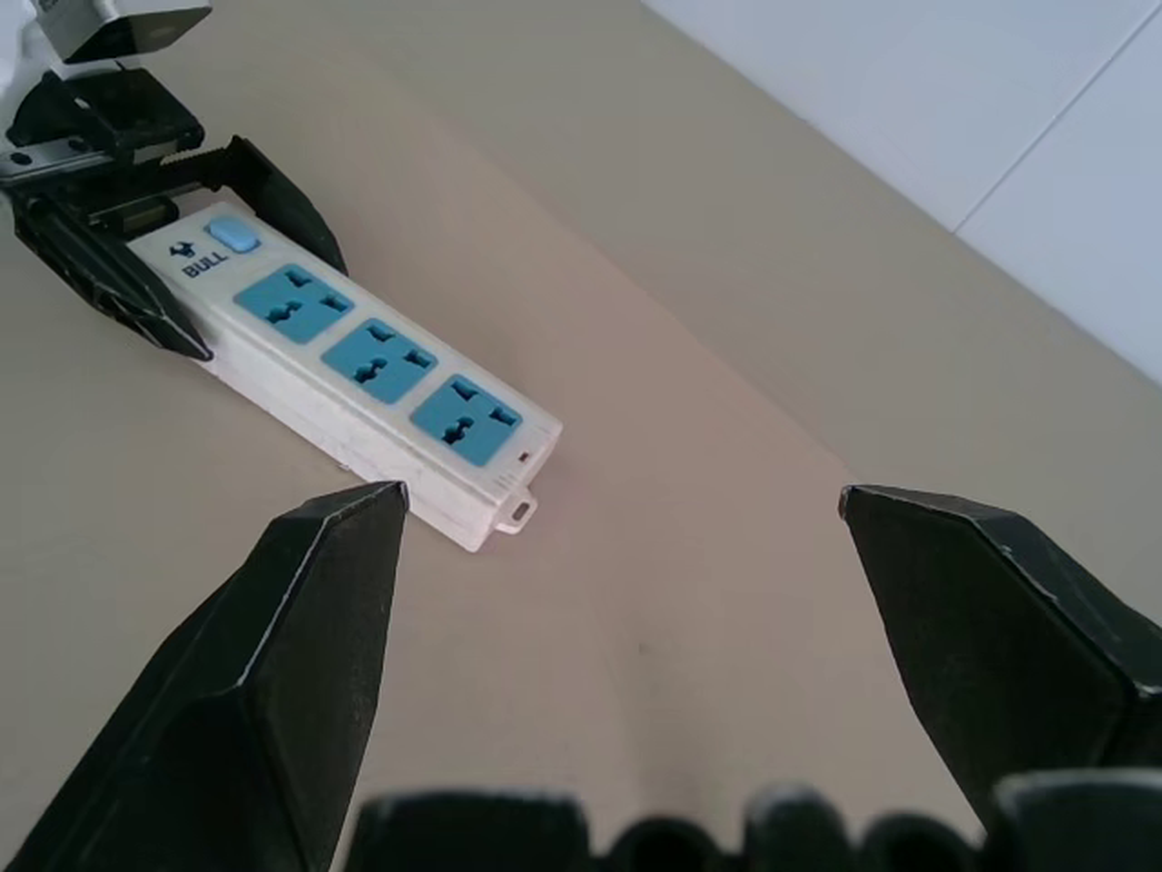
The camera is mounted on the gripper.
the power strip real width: 63 mm
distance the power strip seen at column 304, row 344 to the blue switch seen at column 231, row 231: 60 mm
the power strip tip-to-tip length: 179 mm
